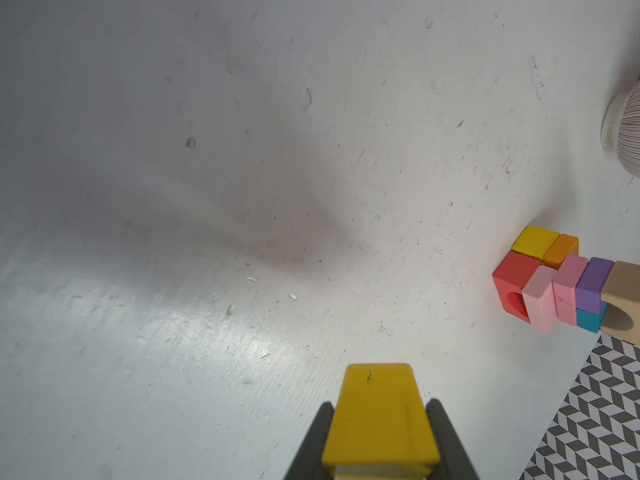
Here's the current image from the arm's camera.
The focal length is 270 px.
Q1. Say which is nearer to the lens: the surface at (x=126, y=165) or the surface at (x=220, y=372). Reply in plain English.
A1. Comparing the surface at (x=126, y=165) and the surface at (x=220, y=372), the smaller distance from the camera belongs to the surface at (x=126, y=165).

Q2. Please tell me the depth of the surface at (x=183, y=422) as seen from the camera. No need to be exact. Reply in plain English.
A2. The surface at (x=183, y=422) is at a depth of 5 in.

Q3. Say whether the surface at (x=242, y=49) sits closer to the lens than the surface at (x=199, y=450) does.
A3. yes

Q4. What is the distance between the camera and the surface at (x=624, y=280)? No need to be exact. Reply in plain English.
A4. In this image, the depth of the surface at (x=624, y=280) is roughly 6 in.

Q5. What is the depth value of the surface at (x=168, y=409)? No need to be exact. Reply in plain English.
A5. In camera coordinates, the surface at (x=168, y=409) has a depth of 5 in.

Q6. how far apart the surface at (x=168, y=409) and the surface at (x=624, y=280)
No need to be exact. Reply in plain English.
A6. Straight-line distance, the surface at (x=168, y=409) to the surface at (x=624, y=280): 11 in.

